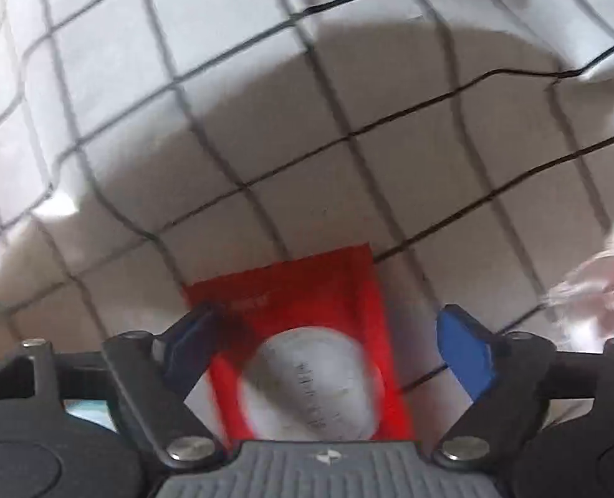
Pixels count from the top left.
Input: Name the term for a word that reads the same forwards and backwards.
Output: A palindrome
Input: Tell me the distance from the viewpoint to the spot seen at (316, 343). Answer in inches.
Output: 6 inches.
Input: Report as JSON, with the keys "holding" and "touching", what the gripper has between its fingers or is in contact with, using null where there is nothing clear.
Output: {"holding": null, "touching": null}
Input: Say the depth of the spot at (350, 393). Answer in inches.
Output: 6 inches.
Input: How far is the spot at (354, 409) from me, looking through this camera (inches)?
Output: 6 inches.
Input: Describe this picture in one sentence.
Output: A dark gripper with blue pads on its fingers is open over a red packet with a white round patch, which lies on a white cloth with a dark grid pattern.
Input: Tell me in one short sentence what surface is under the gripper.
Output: It is a rumpled white cloth with dark checked lines.
